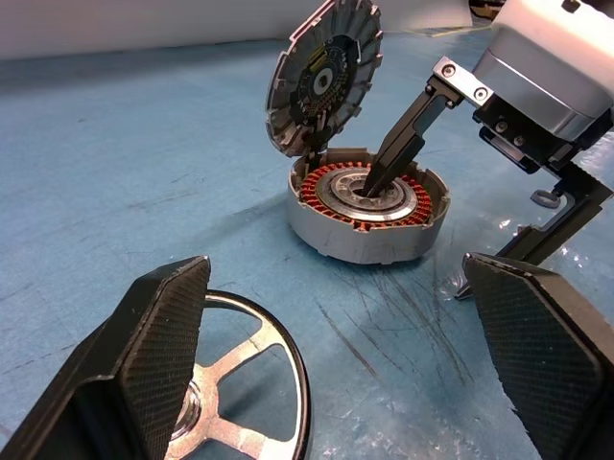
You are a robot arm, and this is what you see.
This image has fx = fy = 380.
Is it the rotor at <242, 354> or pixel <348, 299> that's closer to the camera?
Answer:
The rotor at <242, 354> is closest.
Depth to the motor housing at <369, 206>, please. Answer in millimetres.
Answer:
Around 207 millimetres.
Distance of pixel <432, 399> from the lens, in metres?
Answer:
Its depth is about 0.148 metres.
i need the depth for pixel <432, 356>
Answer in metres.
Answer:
I'd say 0.164 metres.
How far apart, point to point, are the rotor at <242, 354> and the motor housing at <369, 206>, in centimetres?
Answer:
~11.6 centimetres
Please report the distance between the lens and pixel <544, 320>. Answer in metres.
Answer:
0.070 metres, roughly.
